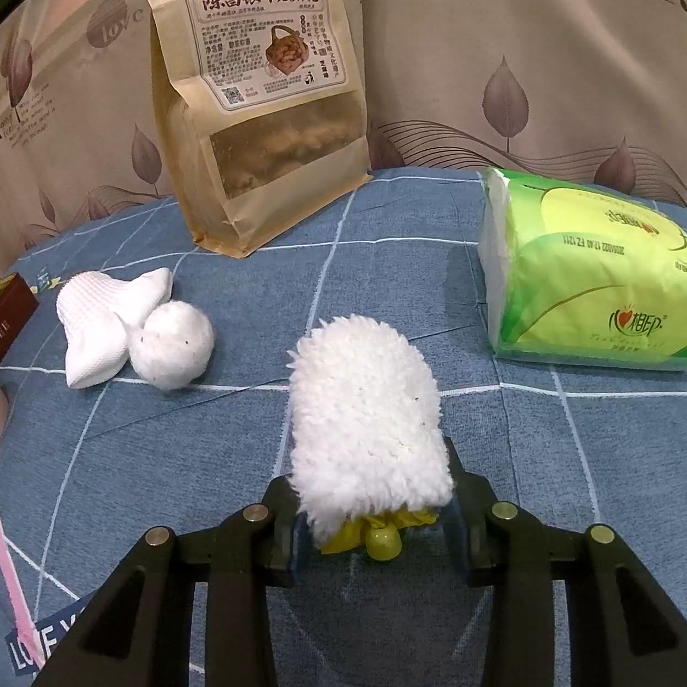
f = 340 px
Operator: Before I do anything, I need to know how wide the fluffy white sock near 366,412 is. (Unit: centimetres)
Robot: I'd estimate 4.4 cm.
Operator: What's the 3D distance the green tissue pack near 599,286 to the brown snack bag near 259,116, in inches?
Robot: About 9.0 in, straight-line.
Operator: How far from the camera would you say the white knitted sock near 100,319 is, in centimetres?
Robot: The depth is 15.3 cm.
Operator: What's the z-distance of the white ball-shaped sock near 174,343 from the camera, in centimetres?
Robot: Roughly 13.6 cm.
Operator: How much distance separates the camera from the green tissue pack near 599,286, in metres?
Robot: That's 0.112 m.
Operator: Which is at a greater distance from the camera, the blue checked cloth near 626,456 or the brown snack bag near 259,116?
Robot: I'd go with the brown snack bag.
